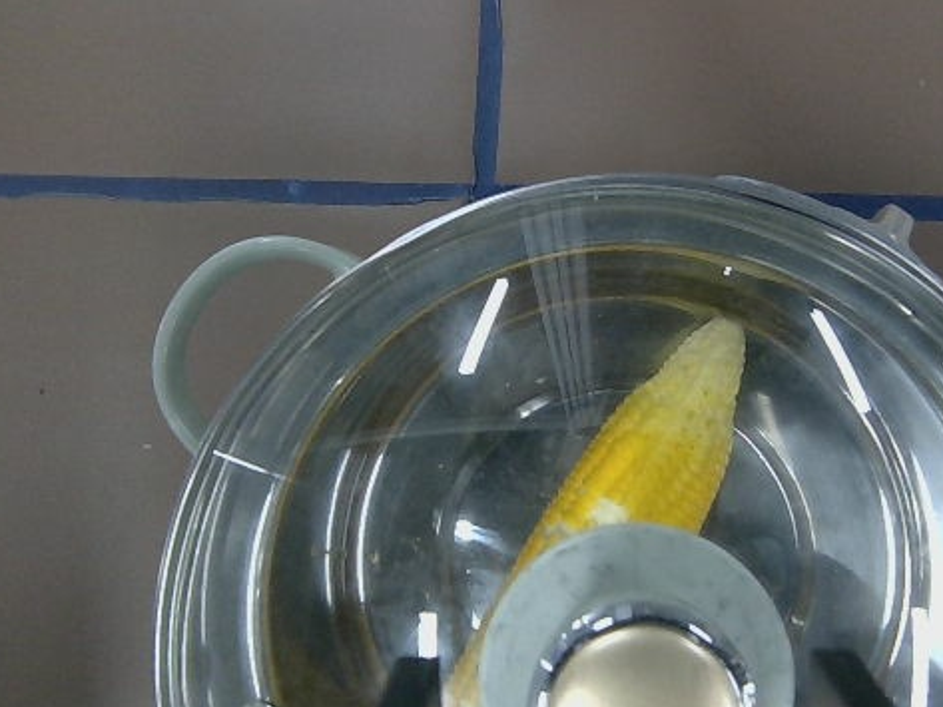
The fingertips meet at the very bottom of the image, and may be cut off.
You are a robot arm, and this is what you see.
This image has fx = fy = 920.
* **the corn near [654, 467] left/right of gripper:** Right
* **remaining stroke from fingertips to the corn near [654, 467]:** 0.12 metres
